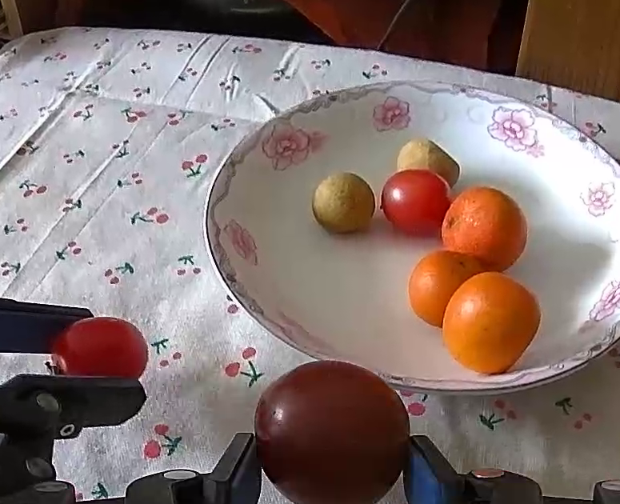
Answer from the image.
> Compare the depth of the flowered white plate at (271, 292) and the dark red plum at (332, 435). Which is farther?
flowered white plate
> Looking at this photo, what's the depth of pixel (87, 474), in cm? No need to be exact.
19
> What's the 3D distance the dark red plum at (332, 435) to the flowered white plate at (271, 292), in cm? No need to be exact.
10
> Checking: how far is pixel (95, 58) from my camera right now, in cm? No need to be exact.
40
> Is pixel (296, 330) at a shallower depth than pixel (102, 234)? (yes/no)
yes
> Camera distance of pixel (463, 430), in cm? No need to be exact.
20
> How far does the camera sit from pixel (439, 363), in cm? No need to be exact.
20
